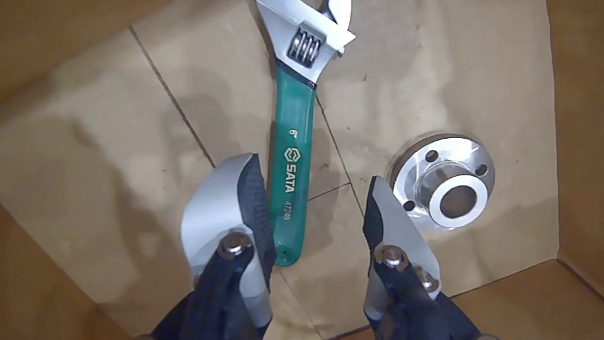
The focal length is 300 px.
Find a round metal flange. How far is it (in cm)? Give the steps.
Position in the image: (442, 180)
Edges: (420, 141), (471, 222)
Span in the image = √((471 - 420)² + (222 - 141)²) = 96 px
Physical span ≈ 4.9 cm
Distance from the camera = focal length · physical span / span in the image = 300 · 4.9 / 96 = 15.3 cm
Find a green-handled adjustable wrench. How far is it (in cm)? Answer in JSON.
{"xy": [305, 36], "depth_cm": 12.6}
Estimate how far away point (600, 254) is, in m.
0.160
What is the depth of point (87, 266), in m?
0.175
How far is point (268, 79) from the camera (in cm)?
14.1
